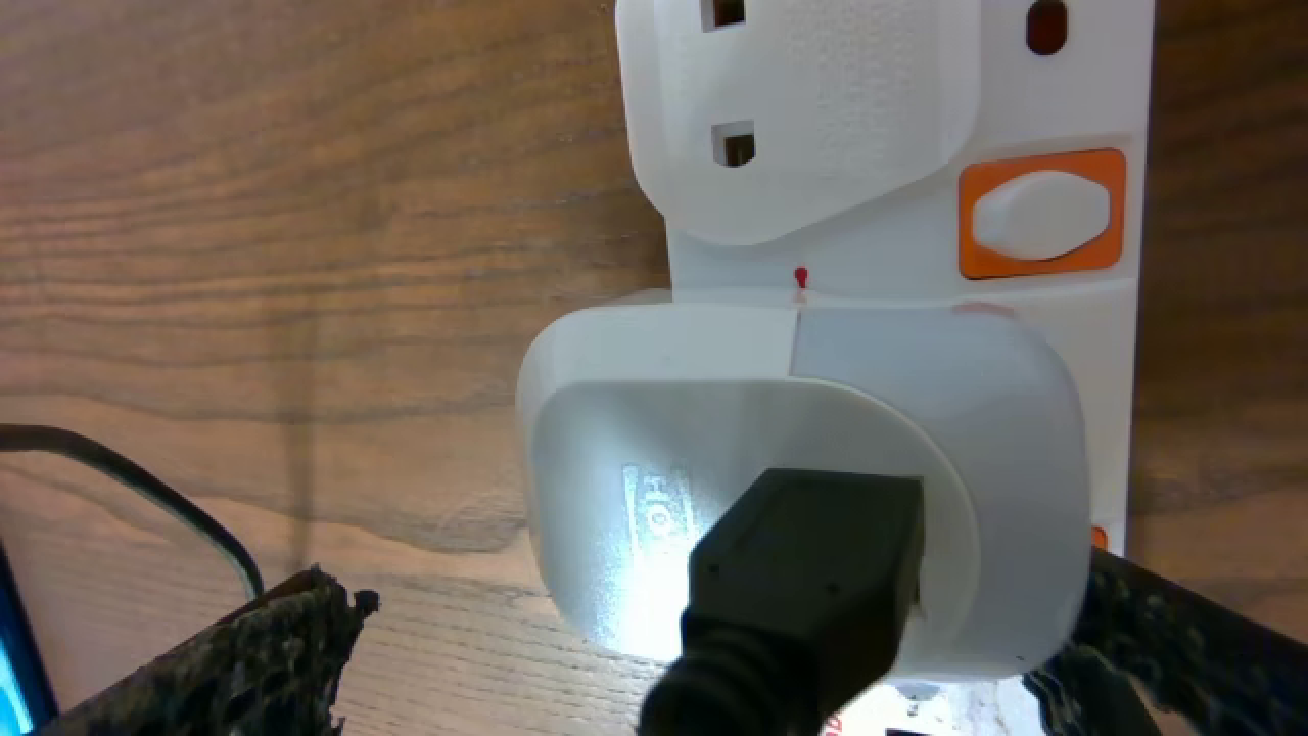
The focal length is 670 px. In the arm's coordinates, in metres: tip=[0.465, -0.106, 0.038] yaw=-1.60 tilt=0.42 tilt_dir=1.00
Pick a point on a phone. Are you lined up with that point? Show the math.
Phone: pixel (33, 704)
Where the gripper would land: (646, 608)
Offset right in the picture ~ -0.299 m
Offset up in the picture ~ -0.148 m
Picture right, in the arm's axes = (cos(yaw), sin(yaw)) = (cos(-1.60), sin(-1.60)) = (-0.029, -1.000)
Picture up, in the arm's axes = (-sin(yaw), cos(yaw)) = (1.000, -0.029)
Move = offset right * picture right + offset up * picture up = -0.299 * (-0.029, -1.000) + (-0.148) * (1.000, -0.029) = (-0.139, 0.303) m
Target = tip + move = (0.465, -0.106) + (-0.139, 0.303) = (0.326, 0.197) m
Length of the move = sqrt((-0.139)**2 + 0.303**2) = 0.333 m
Lined up (within 0.02 m)? 0.333 >= 0.02, so no
